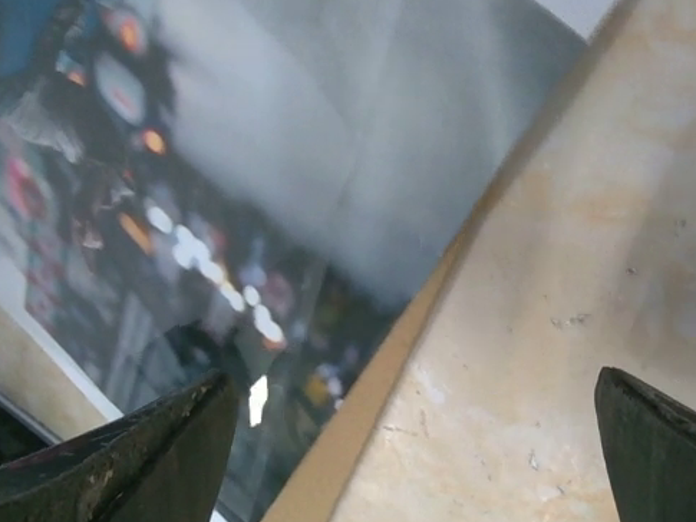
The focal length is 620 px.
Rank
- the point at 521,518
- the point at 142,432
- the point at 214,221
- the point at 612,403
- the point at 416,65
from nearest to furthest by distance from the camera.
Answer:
the point at 142,432
the point at 612,403
the point at 416,65
the point at 521,518
the point at 214,221

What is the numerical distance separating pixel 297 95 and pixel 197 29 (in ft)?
0.14

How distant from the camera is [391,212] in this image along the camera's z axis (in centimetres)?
17.5

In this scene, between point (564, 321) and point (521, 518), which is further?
point (521, 518)

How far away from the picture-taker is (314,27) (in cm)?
17.0

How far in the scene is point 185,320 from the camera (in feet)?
0.84

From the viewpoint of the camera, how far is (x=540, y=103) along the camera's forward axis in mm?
138

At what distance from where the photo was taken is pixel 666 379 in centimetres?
14.4

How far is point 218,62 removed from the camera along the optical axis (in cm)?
19.6

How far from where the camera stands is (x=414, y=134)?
161mm

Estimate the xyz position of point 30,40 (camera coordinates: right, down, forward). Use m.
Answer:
(-0.116, -0.081, 0.252)

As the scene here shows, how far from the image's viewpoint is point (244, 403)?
0.831 ft

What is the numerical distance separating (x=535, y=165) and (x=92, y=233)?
199mm

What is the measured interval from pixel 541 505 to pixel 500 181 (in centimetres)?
10.3

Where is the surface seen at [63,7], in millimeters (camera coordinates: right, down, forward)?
(-97, -87, 232)

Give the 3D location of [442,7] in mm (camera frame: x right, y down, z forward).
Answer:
(22, -59, 145)

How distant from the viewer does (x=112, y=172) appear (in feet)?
0.82

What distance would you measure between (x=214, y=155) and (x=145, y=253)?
0.215 ft

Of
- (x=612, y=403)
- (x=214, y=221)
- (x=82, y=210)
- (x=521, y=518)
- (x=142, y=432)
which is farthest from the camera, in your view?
(x=82, y=210)

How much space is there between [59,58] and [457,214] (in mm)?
168

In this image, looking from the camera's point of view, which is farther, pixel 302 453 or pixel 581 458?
pixel 302 453

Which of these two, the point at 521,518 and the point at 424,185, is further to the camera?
the point at 521,518
